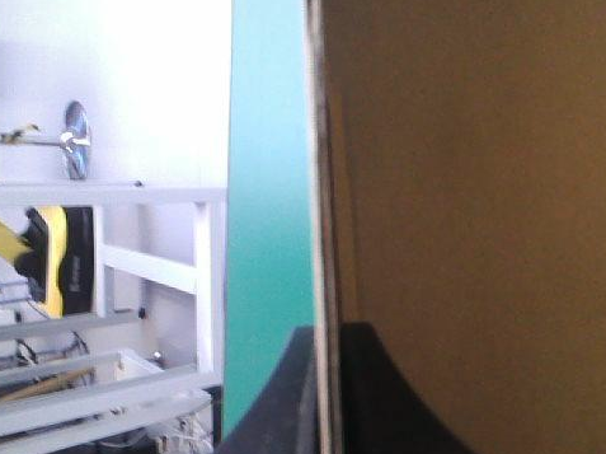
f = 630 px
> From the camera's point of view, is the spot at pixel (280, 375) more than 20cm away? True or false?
false
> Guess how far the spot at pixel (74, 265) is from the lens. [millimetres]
roughly 2766mm
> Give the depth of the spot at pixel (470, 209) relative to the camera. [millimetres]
roughly 167mm
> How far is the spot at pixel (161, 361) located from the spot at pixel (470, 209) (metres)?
roughly 2.244m
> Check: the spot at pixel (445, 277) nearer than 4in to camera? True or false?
false
